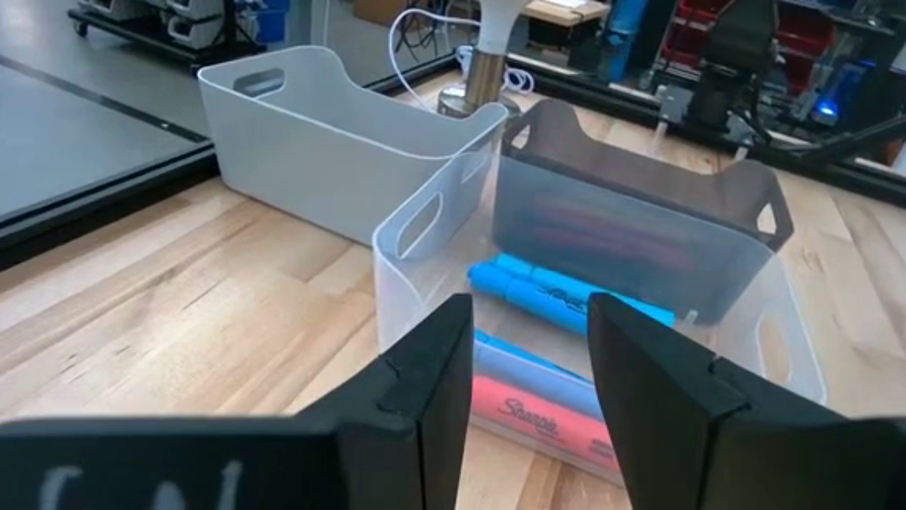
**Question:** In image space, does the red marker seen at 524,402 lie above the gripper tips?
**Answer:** no

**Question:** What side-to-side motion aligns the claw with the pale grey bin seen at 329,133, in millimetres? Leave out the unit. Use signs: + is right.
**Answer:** -107

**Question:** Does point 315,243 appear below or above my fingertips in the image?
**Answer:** above

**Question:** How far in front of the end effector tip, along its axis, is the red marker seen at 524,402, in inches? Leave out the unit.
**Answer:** 4

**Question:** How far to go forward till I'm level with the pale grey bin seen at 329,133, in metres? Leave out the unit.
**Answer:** 0.21

